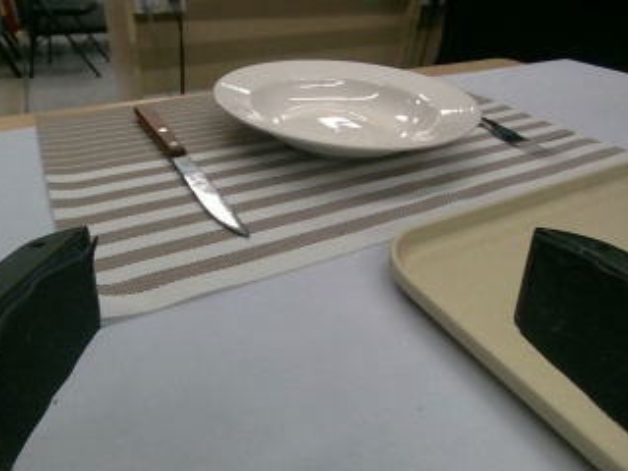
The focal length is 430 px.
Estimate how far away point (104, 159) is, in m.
0.32
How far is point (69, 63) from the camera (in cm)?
309.1
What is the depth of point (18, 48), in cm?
300.8
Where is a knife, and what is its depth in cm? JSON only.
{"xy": [201, 187], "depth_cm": 28.3}
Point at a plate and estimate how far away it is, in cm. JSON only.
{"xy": [342, 108], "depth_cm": 39.9}
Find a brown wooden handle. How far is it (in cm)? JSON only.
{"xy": [152, 122], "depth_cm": 35.1}
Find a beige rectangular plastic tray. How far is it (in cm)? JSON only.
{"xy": [458, 258], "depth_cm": 23.1}
